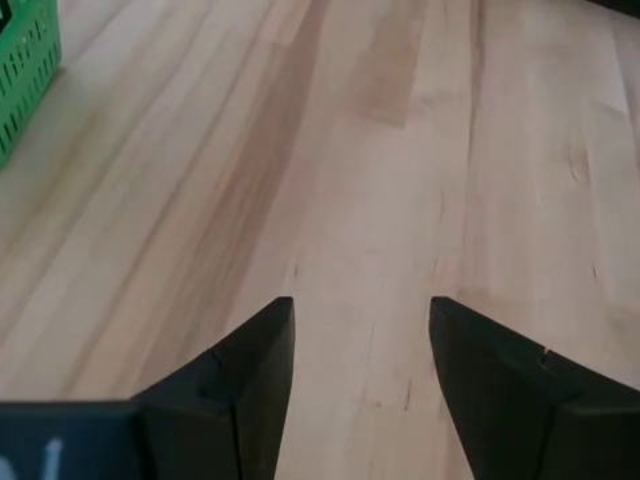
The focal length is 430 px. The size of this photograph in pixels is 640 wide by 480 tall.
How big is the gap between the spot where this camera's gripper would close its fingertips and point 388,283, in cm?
11.9

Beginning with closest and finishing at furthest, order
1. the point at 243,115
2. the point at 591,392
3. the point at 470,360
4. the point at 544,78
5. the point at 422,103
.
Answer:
1. the point at 591,392
2. the point at 470,360
3. the point at 243,115
4. the point at 422,103
5. the point at 544,78

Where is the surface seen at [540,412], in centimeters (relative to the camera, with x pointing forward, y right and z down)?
(6.1, 3.2, 2.5)

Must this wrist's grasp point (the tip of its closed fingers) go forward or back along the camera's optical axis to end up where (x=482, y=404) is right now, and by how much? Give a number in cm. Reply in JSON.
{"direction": "back", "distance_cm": 3.0}

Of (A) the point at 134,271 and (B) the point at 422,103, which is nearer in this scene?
(A) the point at 134,271

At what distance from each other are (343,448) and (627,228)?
0.781ft

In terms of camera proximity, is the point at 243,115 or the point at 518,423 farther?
the point at 243,115

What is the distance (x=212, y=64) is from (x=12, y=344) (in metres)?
0.199

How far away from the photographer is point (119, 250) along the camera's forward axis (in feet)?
0.677

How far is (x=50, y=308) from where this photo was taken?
0.186m

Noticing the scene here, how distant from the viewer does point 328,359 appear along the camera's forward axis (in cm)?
19.9

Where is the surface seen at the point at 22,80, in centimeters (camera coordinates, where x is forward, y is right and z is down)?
(20.6, -14.2, -7.6)

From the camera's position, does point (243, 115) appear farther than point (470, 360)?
Yes

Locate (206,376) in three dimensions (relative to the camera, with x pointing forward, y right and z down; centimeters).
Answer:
(6.6, -1.7, 2.1)

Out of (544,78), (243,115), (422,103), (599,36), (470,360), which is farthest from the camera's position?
(599,36)

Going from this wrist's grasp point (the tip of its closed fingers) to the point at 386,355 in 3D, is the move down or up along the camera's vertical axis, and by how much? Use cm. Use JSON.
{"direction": "down", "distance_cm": 3.5}

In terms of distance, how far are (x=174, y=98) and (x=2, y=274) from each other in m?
0.134

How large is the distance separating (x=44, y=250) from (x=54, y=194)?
0.104 feet

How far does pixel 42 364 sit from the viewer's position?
17.5cm

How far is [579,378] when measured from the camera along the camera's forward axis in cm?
6.4

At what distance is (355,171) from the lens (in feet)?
0.853

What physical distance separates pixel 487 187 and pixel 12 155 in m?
0.269

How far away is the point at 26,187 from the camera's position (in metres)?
0.213

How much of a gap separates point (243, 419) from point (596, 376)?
0.178ft

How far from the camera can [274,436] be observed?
3.28 inches

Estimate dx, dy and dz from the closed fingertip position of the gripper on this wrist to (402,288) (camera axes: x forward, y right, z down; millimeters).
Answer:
(116, 31, 5)

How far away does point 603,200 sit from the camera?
0.951 ft
